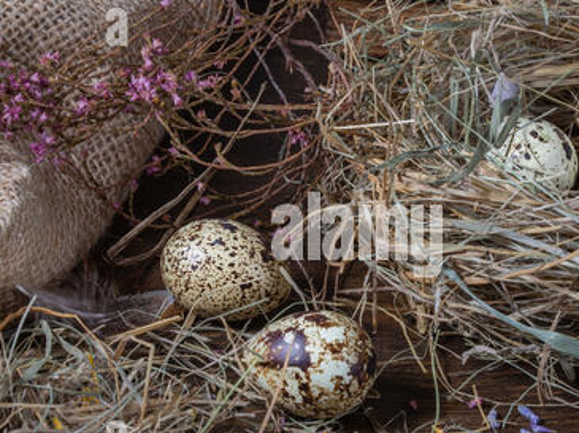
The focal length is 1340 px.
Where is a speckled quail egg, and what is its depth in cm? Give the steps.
Location: (314, 364)
Edges: (245, 352), (373, 373)
Size in the image = √((373 - 245)² + (373 - 352)²) = 130 px
Real size ≈ 3.3 cm
Depth = focal length · real size / size in the image = 1340 · 3.3 / 130 = 34.0 cm
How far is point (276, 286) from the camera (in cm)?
37.7
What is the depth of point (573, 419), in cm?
35.1
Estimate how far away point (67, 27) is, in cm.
41.4
